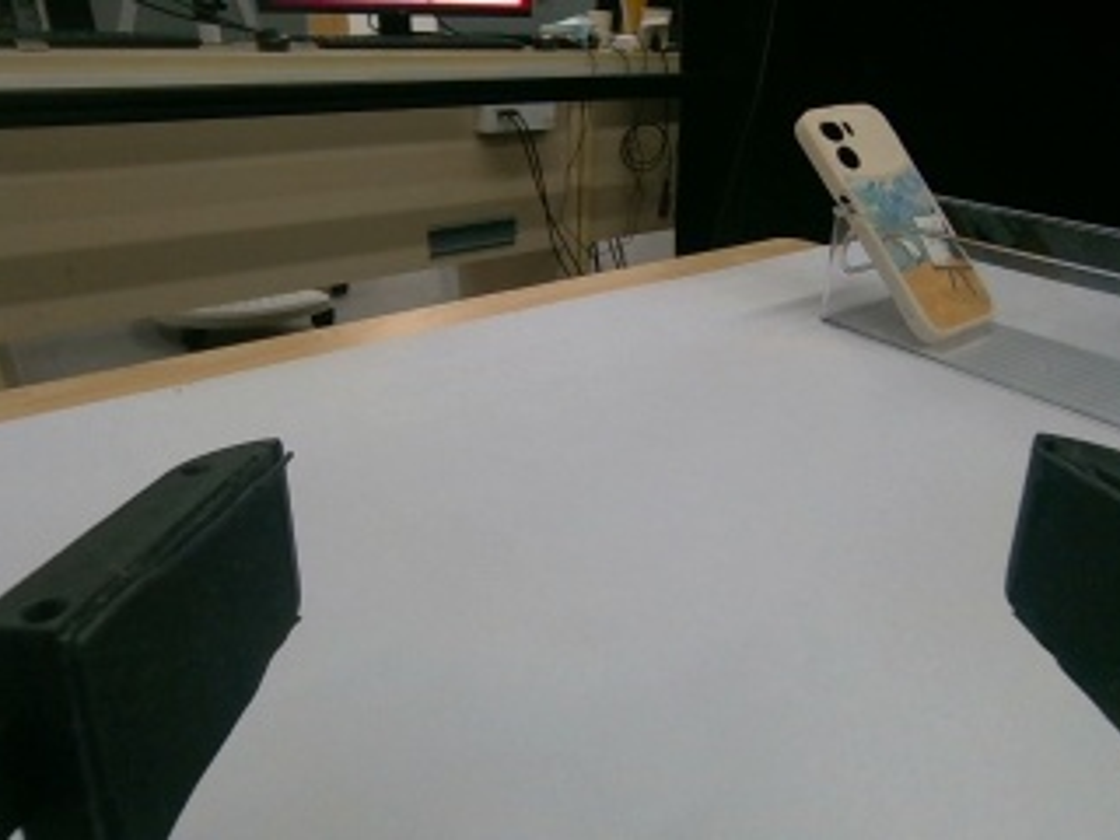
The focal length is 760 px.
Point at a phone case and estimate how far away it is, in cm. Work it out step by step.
Location: (845, 134)
Endpoints: (829, 106), (961, 329)
Span in the image = √((961 - 829)² + (329 - 106)²) = 259 px
Actual span ≈ 16.6 cm
Depth = focal length · actual span / span in the image = 760 · 16.6 / 259 = 48.7 cm
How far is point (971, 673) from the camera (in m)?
0.22
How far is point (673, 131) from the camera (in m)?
1.80
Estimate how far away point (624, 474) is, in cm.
32.4
